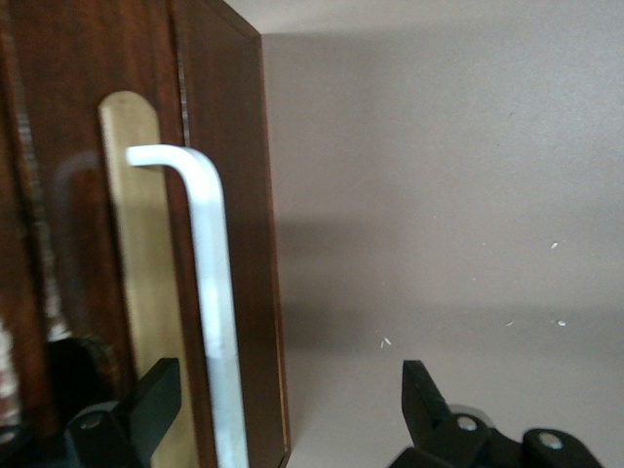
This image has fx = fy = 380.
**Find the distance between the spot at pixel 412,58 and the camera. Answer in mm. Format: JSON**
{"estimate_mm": 255}

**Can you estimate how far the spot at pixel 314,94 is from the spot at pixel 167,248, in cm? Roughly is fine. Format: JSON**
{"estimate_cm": 17}

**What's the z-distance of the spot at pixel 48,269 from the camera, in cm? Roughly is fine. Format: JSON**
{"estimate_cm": 11}

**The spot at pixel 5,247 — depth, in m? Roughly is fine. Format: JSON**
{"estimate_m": 0.10}

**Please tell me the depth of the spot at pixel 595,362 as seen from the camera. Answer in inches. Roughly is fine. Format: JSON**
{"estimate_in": 10}

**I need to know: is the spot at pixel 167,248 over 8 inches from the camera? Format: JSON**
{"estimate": false}

